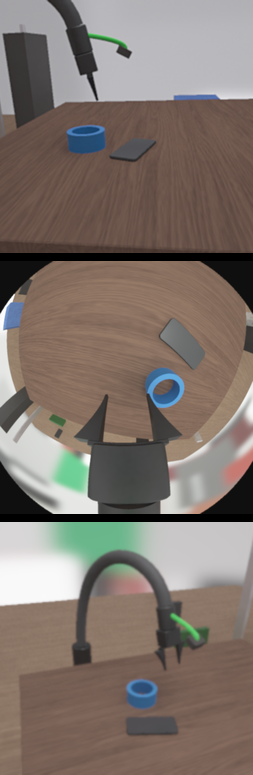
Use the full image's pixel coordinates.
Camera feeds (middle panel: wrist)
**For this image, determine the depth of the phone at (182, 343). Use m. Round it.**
Looks like 0.19 metres.

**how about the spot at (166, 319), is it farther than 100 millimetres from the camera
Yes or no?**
Yes

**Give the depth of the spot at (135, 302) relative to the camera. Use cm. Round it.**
Roughly 15 centimetres from the viewpoint.

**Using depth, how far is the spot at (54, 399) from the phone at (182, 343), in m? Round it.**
0.52 metres or so.

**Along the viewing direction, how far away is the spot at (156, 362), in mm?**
About 228 millimetres from the camera.

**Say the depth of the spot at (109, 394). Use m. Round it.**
Somewhere near 0.29 metres.

